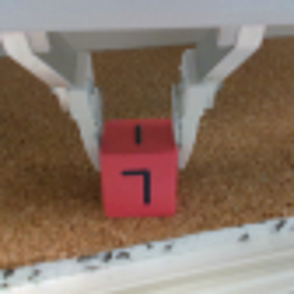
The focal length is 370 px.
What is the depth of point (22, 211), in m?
0.177
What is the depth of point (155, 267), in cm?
16.5
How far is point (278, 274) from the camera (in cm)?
16.3
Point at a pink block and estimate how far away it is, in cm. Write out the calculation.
Pixel: (141, 166)
Endpoints: (103, 168), (176, 168)
Apparent size = 176 - 103 = 73 px
Physical size ≈ 3.4 cm
Depth = focal length · physical size / apparent size = 370 · 3.4 / 73 = 17.2 cm
